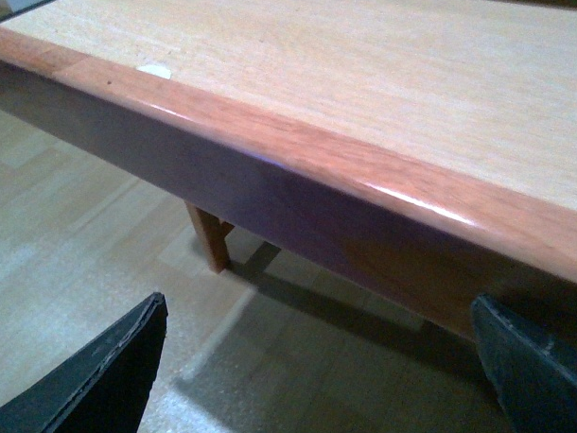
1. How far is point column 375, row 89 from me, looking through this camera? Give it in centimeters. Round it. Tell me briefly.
The depth is 18 cm.
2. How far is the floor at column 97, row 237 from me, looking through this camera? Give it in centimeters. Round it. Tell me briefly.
The depth is 106 cm.
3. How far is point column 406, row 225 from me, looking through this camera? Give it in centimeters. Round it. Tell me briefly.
The depth is 10 cm.
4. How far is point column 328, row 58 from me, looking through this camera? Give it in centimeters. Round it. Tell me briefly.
The depth is 20 cm.
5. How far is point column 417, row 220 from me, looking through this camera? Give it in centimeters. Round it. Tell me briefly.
The depth is 9 cm.
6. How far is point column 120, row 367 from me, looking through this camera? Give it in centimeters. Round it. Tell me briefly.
The depth is 8 cm.
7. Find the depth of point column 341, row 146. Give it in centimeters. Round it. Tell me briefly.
About 11 cm from the camera.
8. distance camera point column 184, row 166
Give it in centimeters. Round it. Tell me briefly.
Somewhere near 14 cm.
